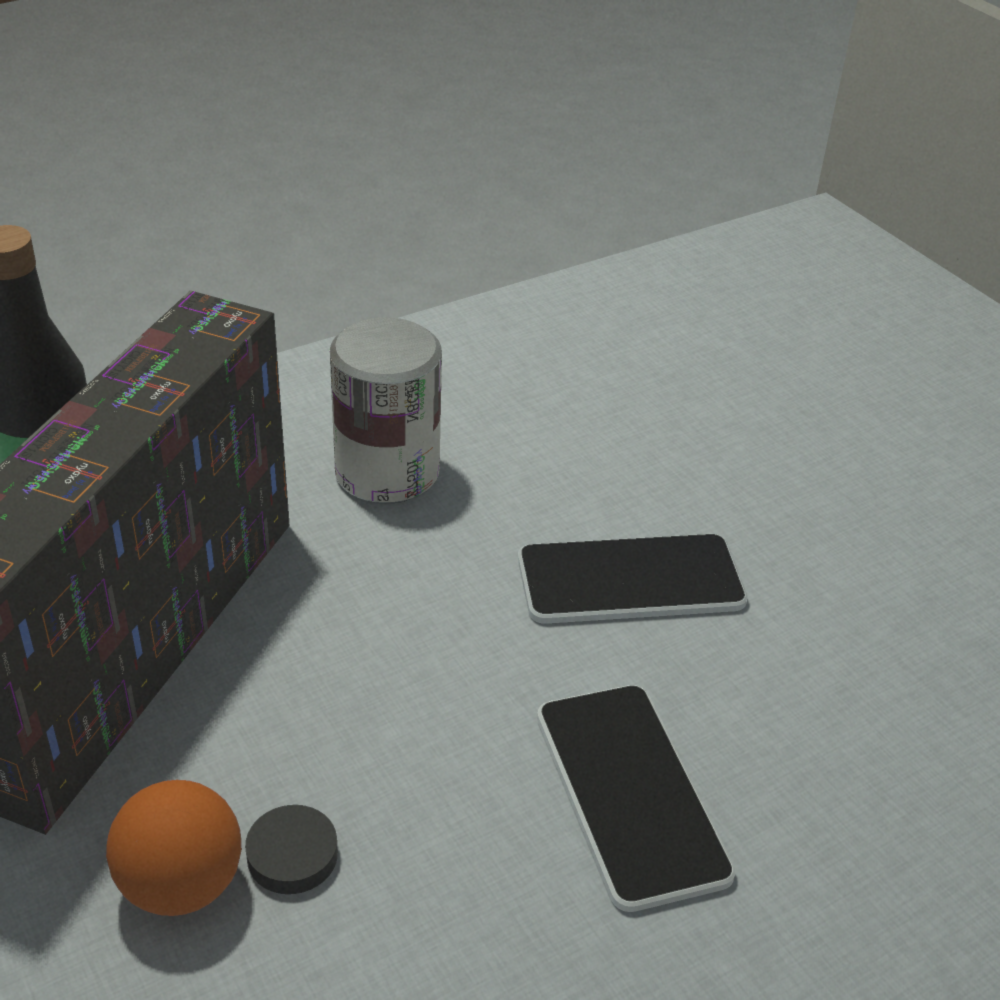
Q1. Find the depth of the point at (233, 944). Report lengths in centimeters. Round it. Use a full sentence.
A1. The camera is separated from the point at (233, 944) by 70 cm.

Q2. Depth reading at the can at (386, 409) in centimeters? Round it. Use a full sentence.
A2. The can at (386, 409) appears at a camera distance of 90 cm.

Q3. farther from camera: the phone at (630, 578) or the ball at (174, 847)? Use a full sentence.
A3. Between the phone at (630, 578) and the ball at (174, 847), the greater distance from the camera belongs to the phone.

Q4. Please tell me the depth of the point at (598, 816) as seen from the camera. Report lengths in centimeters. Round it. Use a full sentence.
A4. The depth of the point at (598, 816) is 76 cm.

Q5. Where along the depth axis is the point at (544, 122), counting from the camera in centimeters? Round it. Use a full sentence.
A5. Along the camera's viewing axis, the point at (544, 122) is 312 cm out.

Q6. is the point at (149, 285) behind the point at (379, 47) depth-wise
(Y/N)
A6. N.

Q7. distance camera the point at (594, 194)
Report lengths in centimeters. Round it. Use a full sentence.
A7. The point at (594, 194) lies at roughly 287 cm from the camera.

